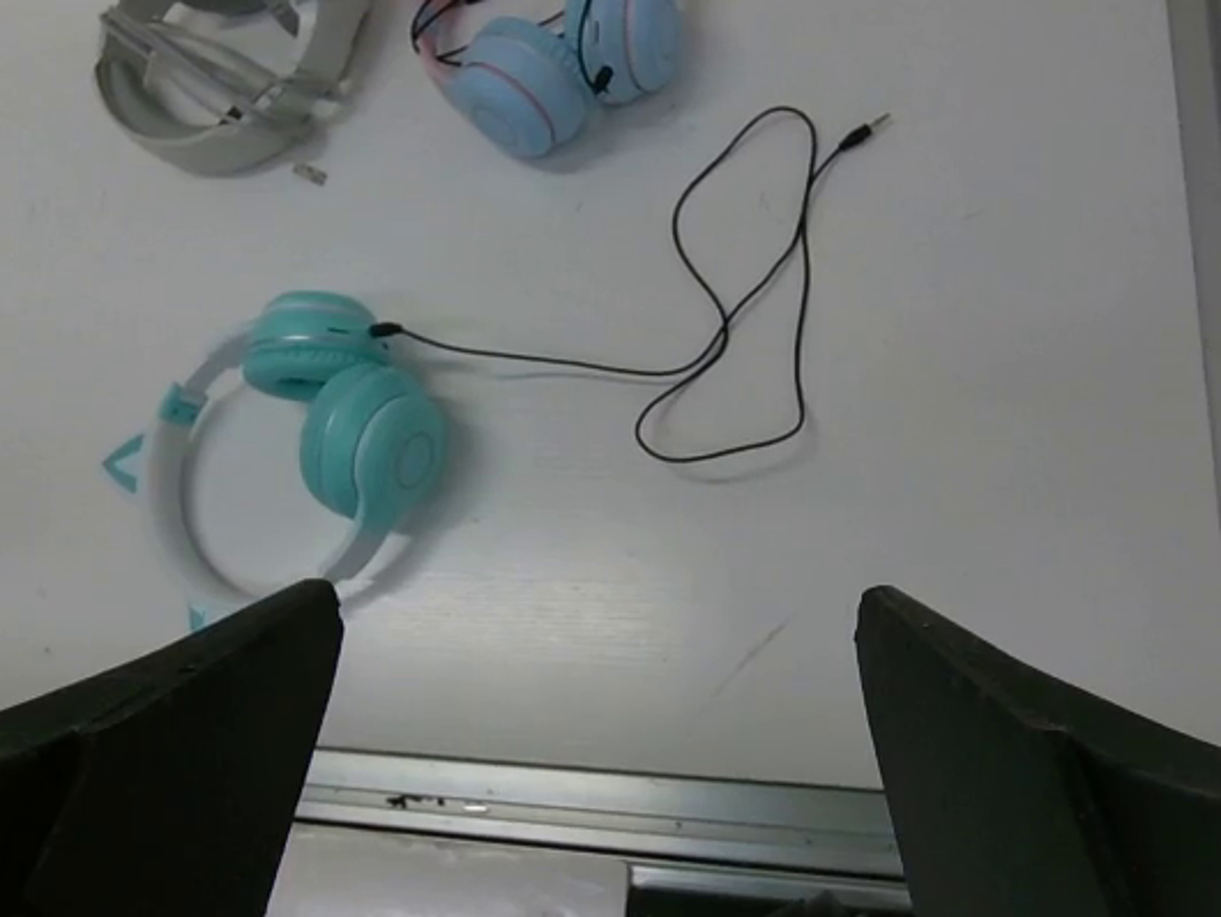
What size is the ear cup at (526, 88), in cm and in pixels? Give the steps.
Physical span ≈ 7.8 cm
Edge pixels: (475, 41), (575, 133)
Span in the image = √((575 - 475)² + (133 - 41)²) = 136 px
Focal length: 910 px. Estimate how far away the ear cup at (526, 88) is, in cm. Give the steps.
Distance = focal length × physical span / span in the image = 910 × 7.8 / 136 = 52.2 cm
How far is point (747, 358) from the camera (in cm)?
52.8
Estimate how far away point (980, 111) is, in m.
0.534
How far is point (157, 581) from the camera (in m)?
0.581
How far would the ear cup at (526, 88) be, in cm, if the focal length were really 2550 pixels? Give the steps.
Distance = focal length × physical span / span in the image = 2550 × 7.8 / 136 = 146.2 cm
